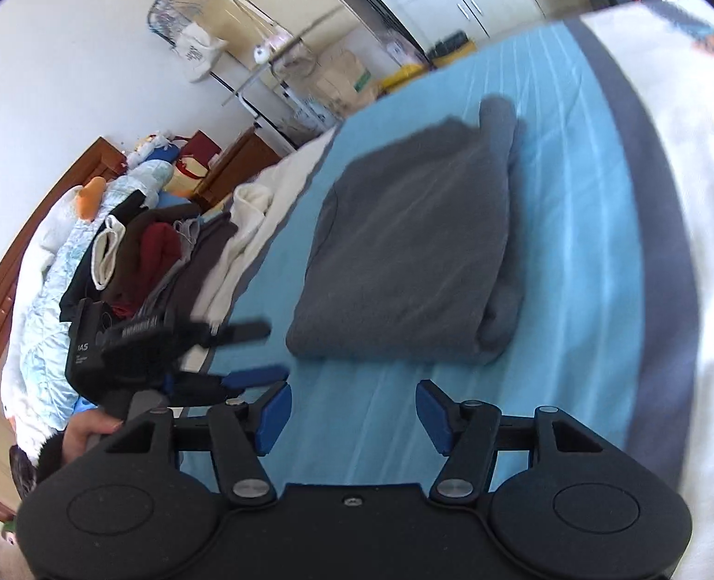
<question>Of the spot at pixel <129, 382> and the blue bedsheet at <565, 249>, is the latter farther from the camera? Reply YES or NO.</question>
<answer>NO</answer>
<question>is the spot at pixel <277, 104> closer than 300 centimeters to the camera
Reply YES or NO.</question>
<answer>YES</answer>
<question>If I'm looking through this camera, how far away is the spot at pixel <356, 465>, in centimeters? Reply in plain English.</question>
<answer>From where the picture was taken, the spot at pixel <356, 465> is about 19.7 centimeters away.</answer>
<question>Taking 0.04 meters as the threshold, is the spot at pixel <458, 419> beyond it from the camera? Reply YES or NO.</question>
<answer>YES</answer>
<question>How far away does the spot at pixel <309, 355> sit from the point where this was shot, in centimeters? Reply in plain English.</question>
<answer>Seen from the camera, the spot at pixel <309, 355> lies at a depth of 28.5 centimeters.</answer>
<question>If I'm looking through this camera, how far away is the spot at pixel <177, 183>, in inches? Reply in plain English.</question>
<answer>The camera is separated from the spot at pixel <177, 183> by 47.0 inches.</answer>
